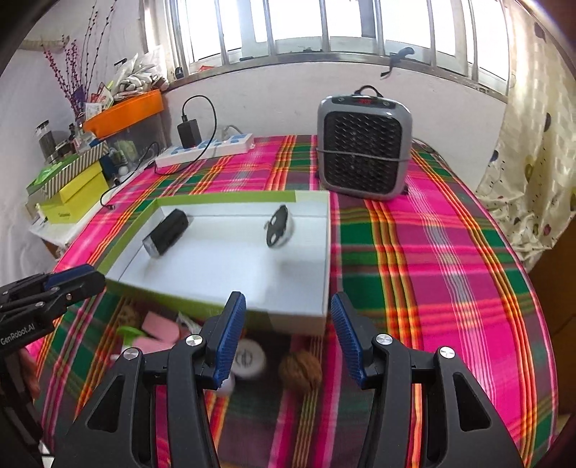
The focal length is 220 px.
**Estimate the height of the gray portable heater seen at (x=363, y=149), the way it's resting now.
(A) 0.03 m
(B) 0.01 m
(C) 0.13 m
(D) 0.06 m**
(C)

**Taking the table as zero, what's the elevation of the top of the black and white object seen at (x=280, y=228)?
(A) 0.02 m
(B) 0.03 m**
(B)

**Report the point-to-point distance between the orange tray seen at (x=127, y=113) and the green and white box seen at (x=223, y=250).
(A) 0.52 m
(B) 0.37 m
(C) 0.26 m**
(A)

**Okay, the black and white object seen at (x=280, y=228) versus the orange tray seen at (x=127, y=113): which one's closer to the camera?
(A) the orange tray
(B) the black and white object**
(B)

